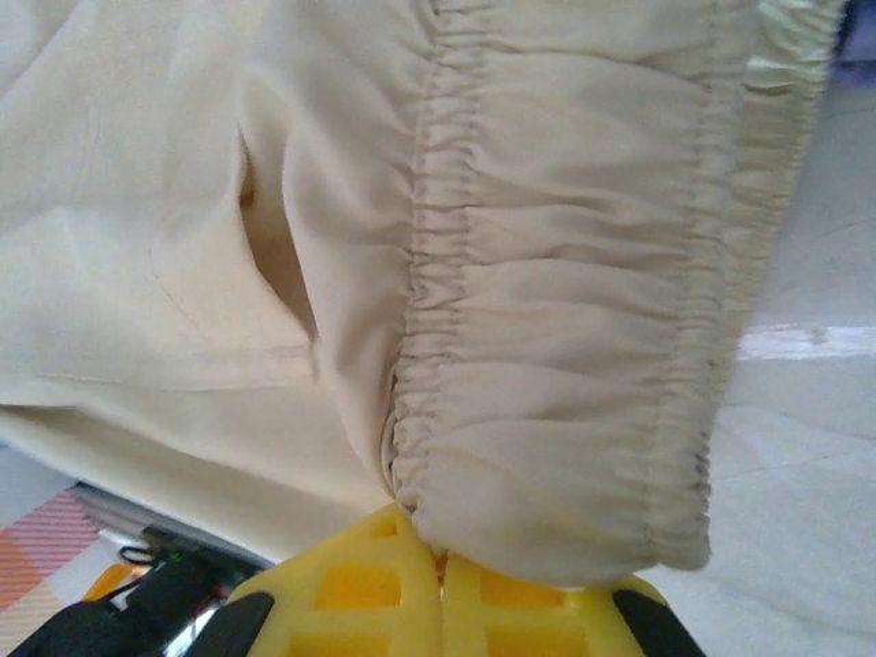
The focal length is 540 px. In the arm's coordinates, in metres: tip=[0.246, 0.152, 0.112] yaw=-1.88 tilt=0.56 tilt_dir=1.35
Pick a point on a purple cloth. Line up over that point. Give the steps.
Purple cloth: pixel (856, 48)
Spot straight below the gripper: (611, 304)
Error right in the image: about 0.042 m
Error up in the image: about 0.072 m
Image right, in the arm's axes = (cos(yaw), sin(yaw)) = (cos(-1.88), sin(-1.88)) = (-0.304, -0.953)
Image up, in the arm's axes = (-sin(yaw), cos(yaw)) = (0.953, -0.304)
Move = error right * image right + error up * image up = 0.042 * (-0.304, -0.953) + 0.072 * (0.953, -0.304) = (0.056, -0.062) m
Goal = tip + move = (0.246, 0.152) + (0.056, -0.062) = (0.302, 0.090) m
Length of the move = sqrt(0.056^2 + (-0.062)^2) = 0.084 m
Already lined up (within 0.02 m)? 0.084 >= 0.02, so no
